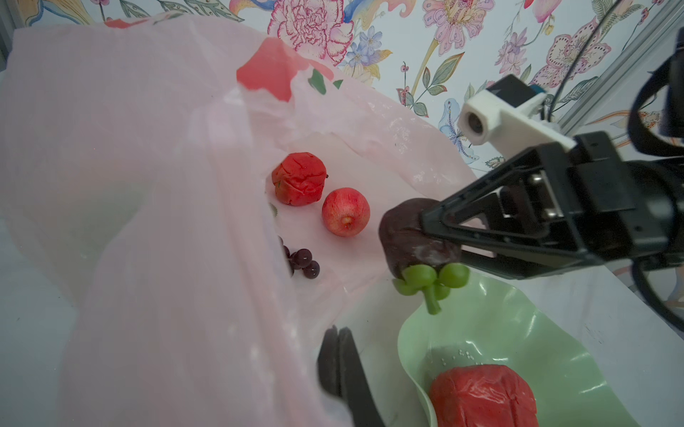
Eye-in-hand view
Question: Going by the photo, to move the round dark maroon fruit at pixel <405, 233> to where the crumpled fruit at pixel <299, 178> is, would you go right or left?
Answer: left

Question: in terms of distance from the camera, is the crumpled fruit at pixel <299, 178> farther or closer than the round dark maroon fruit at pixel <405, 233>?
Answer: farther

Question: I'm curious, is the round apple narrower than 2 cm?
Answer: no

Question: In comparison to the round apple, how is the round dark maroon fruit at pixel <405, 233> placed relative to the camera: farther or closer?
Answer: closer

